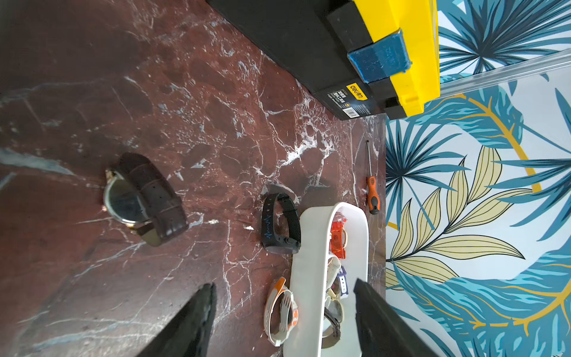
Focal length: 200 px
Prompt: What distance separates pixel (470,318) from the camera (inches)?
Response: 23.1 in

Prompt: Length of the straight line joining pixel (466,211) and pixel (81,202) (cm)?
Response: 86.0 cm

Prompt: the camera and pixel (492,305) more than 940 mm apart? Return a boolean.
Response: False

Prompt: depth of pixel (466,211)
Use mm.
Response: 622 mm

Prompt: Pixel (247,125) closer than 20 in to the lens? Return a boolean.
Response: True

